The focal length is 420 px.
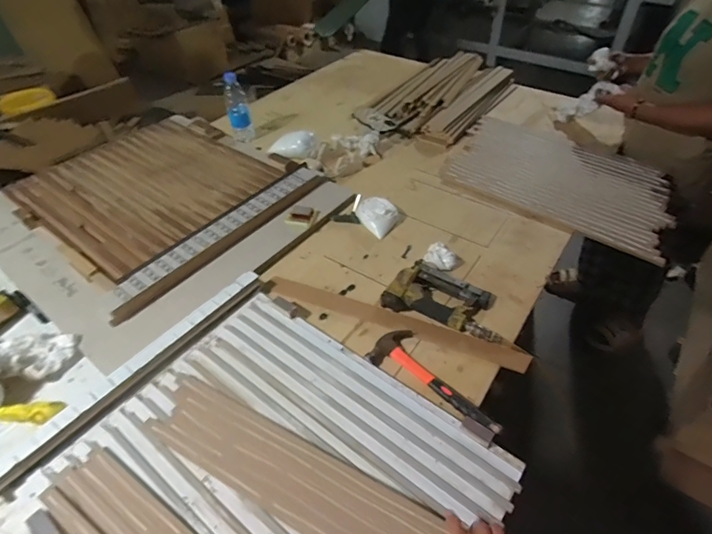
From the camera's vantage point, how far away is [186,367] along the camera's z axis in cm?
77.6

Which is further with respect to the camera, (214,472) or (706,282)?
(706,282)

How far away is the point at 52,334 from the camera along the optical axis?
0.848 m

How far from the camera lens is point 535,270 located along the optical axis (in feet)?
3.038

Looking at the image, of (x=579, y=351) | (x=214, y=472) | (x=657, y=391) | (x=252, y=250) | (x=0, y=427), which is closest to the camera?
(x=214, y=472)

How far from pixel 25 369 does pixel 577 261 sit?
6.095ft

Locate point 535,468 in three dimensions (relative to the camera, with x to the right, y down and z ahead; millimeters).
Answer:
(611, 683, 1418)

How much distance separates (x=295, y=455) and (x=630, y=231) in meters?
0.916

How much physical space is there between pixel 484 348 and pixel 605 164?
0.787 metres

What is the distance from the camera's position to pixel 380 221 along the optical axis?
1032 millimetres

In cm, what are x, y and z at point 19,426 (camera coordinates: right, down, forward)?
(-55.6, 26.3, 73.6)

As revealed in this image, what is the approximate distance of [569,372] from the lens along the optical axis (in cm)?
158.2

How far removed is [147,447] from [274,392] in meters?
0.203

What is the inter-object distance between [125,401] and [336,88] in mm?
1397

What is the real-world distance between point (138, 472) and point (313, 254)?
1.746 ft

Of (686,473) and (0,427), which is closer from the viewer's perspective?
(0,427)

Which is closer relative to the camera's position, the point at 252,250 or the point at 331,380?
the point at 331,380

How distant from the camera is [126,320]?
0.852 m

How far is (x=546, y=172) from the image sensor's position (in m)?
1.181

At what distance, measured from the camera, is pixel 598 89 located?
125.8 centimetres

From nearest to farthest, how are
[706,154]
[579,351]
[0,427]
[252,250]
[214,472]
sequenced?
[214,472], [0,427], [252,250], [706,154], [579,351]

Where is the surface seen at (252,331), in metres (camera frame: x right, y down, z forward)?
(-0.197, 0.124, 0.829)

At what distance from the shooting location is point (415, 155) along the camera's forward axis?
1320 millimetres
